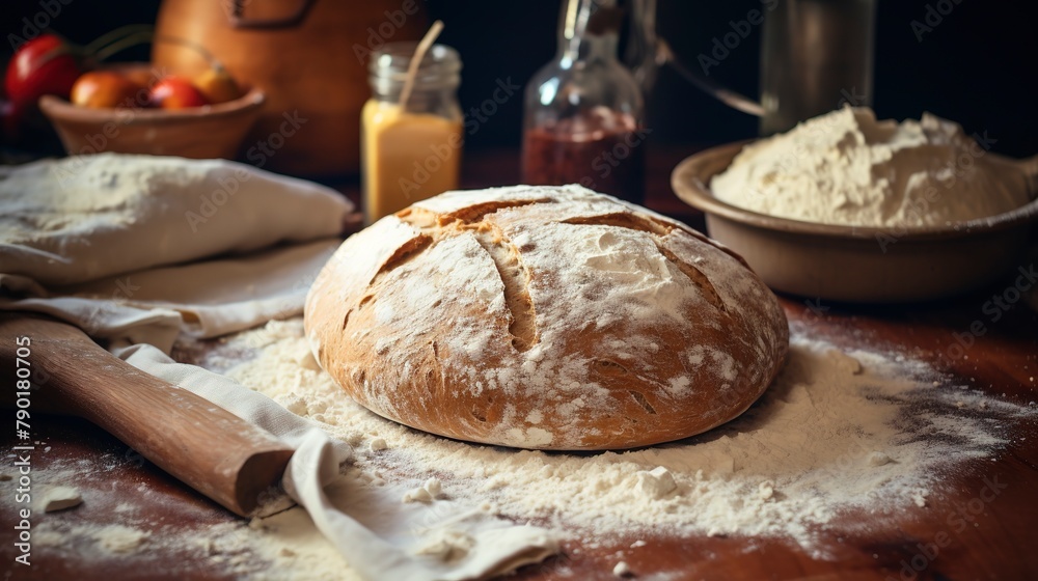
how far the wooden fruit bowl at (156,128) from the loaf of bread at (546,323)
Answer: ~398 millimetres.
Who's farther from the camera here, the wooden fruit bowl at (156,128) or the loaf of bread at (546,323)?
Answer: The wooden fruit bowl.
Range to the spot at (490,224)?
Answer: ~818 millimetres.
